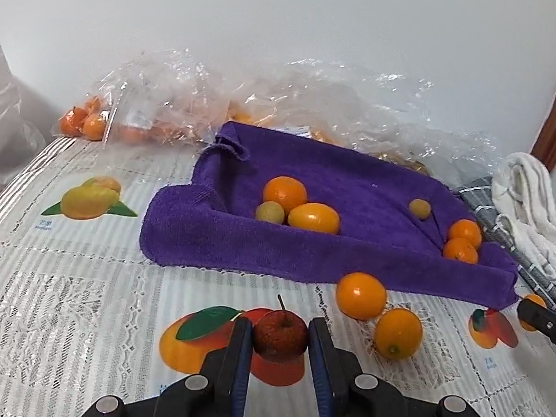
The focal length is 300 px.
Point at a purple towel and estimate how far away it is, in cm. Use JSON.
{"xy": [202, 222], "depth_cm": 18.2}
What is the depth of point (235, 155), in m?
0.28
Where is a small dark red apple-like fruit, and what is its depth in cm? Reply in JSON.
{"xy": [279, 335], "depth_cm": 10.8}
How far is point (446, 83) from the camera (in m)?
0.41
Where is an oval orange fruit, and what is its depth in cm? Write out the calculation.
Pixel: (360, 294)
Opposite edges: (361, 272), (361, 320)
Span in pixels = 320 - 272 = 48 px
Actual span ~ 3.2 cm
Distance = focal length * actual span / span in pixels = 300 * 3.2 / 48 = 20.0 cm
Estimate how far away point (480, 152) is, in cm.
37.1
